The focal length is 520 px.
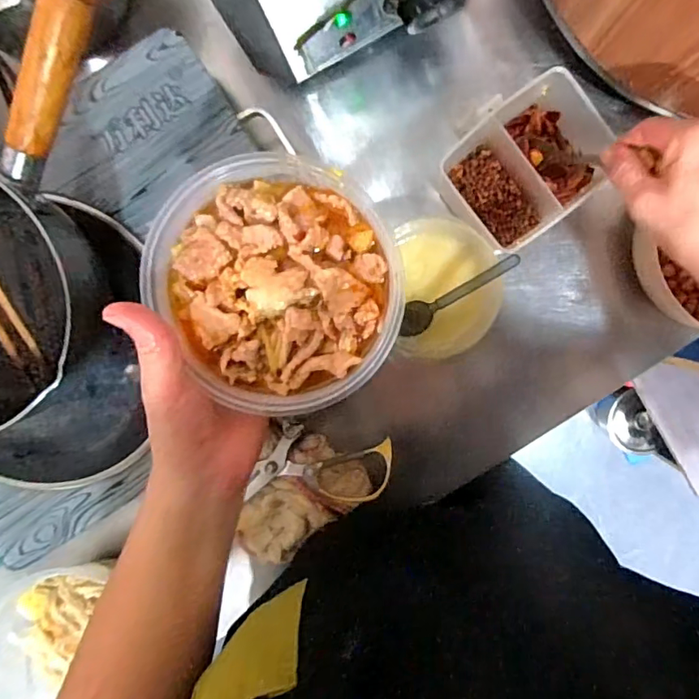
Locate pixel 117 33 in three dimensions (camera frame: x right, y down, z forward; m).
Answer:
(-0.156, -0.216, 0.388)

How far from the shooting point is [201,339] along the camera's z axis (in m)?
0.331

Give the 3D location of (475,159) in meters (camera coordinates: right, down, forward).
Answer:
(0.110, -0.162, 0.440)

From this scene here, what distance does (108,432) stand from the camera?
17.86 inches

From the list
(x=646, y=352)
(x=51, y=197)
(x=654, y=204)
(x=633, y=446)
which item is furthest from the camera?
(x=633, y=446)

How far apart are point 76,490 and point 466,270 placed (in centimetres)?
37.3

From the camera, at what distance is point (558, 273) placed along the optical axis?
0.464m

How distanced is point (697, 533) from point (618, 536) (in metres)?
0.191

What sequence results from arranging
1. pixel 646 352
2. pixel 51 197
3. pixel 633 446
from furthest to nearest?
pixel 633 446
pixel 646 352
pixel 51 197

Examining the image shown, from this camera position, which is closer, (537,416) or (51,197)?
(51,197)

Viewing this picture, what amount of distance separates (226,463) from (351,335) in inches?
4.33

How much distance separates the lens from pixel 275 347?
32.1cm

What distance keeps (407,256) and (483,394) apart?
0.153 m

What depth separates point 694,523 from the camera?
45.51 inches

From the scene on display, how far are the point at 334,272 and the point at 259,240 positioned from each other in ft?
0.153

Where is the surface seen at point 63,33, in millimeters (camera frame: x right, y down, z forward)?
(-172, -194, 352)

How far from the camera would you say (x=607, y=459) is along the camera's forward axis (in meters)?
1.181

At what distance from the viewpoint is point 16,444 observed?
1.512ft

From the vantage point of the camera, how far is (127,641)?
1.069ft

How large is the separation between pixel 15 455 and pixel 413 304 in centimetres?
34.6

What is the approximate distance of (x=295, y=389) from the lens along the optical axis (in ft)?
1.067

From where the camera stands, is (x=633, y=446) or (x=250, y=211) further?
(x=633, y=446)

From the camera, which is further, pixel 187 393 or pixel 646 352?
pixel 646 352
